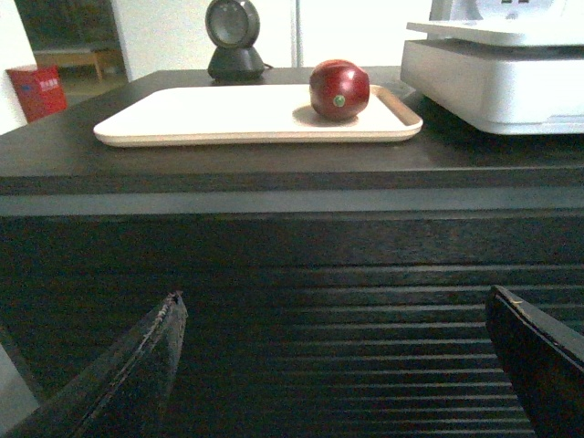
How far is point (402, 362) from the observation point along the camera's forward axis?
1.202ft

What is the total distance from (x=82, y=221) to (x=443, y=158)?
0.294 metres

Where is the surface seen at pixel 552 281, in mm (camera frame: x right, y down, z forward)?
(215, 48, 312)

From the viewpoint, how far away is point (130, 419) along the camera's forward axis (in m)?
0.074

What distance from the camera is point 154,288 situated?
0.313 metres

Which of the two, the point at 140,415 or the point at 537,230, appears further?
the point at 537,230

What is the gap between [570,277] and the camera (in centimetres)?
31.0

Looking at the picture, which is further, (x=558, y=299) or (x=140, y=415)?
(x=558, y=299)

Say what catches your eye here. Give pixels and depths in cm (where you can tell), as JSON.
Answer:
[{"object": "red apple", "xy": [338, 89], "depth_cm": 34.9}, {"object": "scale", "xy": [497, 81], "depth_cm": 27.6}, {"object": "tray", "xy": [182, 119]}]

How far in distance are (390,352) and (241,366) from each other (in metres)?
0.149

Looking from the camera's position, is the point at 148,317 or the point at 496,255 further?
the point at 496,255

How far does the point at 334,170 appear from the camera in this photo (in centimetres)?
27.3

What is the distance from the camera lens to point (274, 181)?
0.276 metres

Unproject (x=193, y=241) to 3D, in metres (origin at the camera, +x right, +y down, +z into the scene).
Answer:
(-0.089, 0.013, 0.307)

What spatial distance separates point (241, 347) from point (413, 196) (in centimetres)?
21.3

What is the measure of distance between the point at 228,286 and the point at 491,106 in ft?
0.856

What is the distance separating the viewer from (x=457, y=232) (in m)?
0.299

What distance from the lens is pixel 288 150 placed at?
1.026 feet
